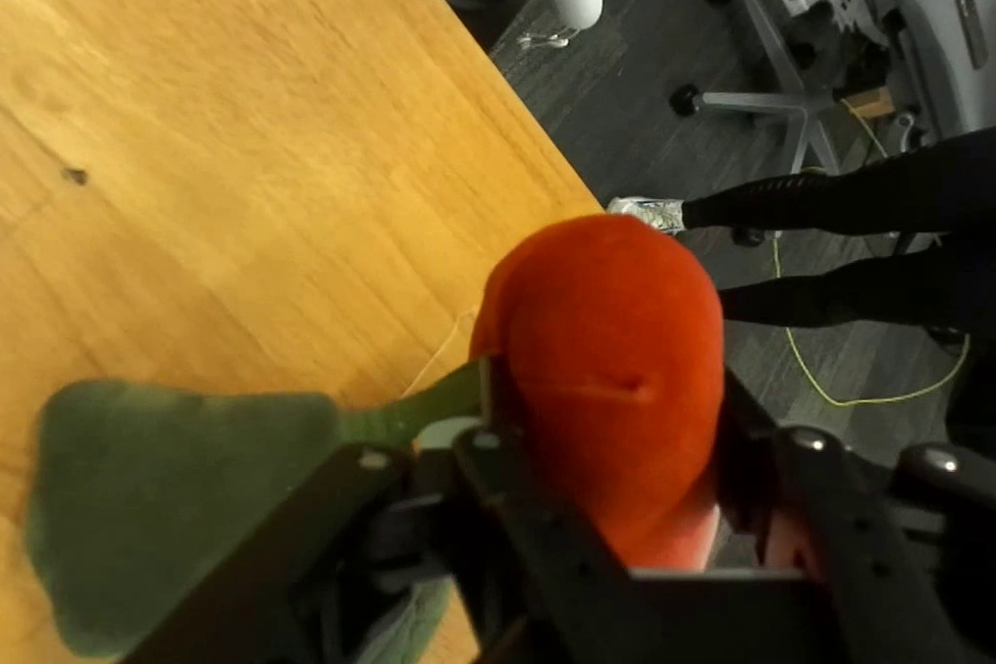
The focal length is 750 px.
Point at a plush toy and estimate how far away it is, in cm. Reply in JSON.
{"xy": [600, 308], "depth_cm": 14.7}
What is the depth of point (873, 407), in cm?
250.6
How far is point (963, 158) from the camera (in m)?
1.176
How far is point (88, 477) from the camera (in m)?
0.190
